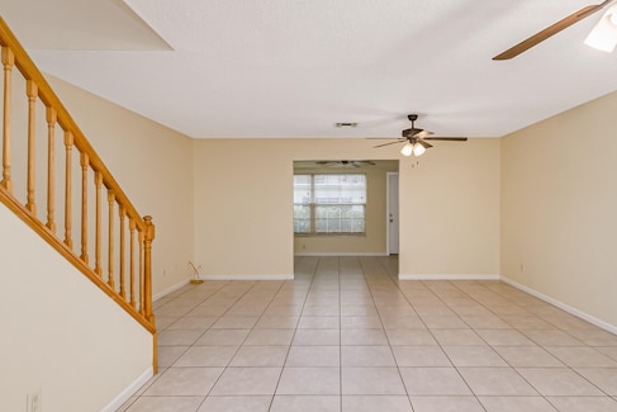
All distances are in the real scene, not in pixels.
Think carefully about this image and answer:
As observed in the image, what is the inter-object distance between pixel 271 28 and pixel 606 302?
4.08m

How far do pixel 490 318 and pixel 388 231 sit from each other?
4.94m

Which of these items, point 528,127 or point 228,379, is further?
point 528,127

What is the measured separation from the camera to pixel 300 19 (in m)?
2.04

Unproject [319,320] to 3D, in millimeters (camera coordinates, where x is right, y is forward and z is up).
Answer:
(153, 3985, -1317)

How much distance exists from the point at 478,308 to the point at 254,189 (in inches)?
158

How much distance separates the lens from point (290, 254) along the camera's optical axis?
20.2 ft

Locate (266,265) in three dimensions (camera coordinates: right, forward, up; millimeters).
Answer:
(-696, 6178, -1047)

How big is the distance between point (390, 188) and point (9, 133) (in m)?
7.88

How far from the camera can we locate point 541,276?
4.44 meters

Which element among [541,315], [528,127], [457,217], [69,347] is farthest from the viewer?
[457,217]

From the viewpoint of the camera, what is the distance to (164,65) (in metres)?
2.89

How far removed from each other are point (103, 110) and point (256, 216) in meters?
2.85

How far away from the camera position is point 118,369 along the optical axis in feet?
7.99

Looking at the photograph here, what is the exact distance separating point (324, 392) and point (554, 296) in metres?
3.52

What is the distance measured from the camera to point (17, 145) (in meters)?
2.85

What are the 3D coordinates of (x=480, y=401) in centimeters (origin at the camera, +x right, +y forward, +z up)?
(118, 222, -132)

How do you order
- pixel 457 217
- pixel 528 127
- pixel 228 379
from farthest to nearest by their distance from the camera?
pixel 457 217
pixel 528 127
pixel 228 379

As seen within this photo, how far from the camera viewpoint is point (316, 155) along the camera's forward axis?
237 inches

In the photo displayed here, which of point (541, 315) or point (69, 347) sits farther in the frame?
point (541, 315)

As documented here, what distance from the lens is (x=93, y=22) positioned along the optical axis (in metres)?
2.45

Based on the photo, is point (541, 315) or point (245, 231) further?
point (245, 231)

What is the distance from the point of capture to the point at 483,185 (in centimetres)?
572
